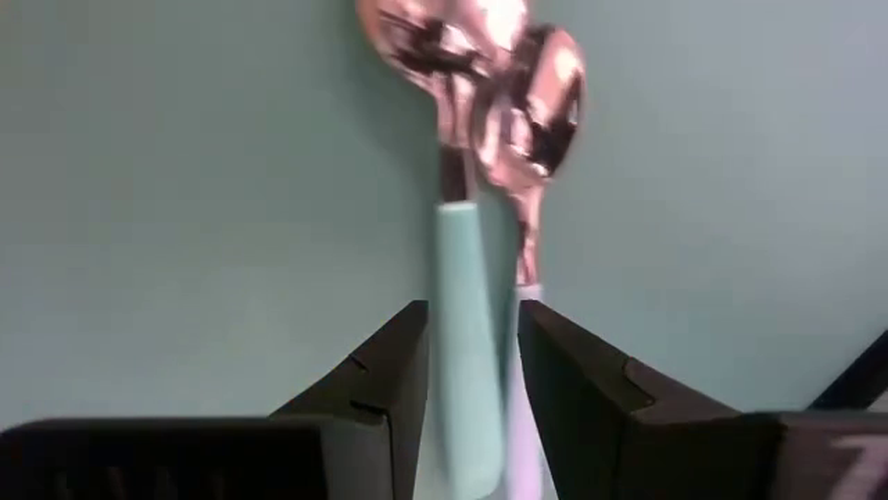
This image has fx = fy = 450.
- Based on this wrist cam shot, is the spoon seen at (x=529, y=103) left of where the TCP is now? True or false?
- false
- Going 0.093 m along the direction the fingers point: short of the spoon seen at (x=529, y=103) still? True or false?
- false
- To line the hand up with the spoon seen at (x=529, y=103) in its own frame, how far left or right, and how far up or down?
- right by 0.015 m, up by 0.050 m
